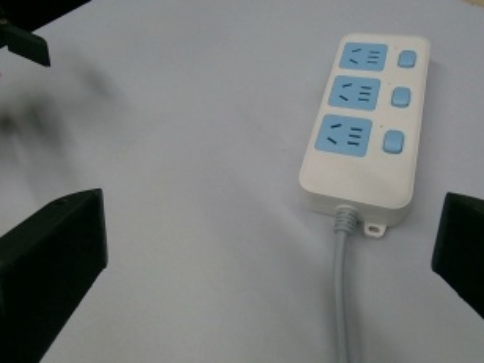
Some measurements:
Question: I'm about to grab the power strip seen at (360, 159). How wide is it?
Answer: 0.067 metres

Question: What's the camera depth reading for the blue switch button seen at (392, 146)?
Answer: 0.218 metres

